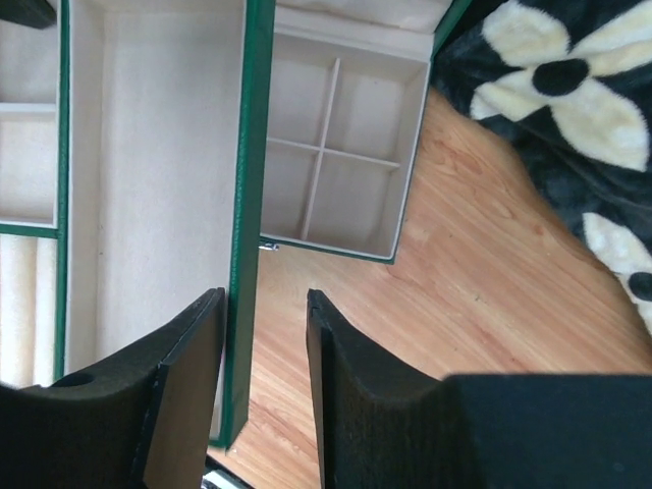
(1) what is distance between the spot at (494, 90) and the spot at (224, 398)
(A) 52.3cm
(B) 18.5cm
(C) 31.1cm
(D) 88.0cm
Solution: C
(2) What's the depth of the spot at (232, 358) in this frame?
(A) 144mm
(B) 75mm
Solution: A
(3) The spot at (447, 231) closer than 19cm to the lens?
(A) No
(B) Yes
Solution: A
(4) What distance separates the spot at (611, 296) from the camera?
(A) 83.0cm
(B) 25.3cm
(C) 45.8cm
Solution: C
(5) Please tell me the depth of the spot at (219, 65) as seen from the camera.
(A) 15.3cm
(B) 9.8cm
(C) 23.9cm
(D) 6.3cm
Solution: A
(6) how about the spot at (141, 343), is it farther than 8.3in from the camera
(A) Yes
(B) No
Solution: B
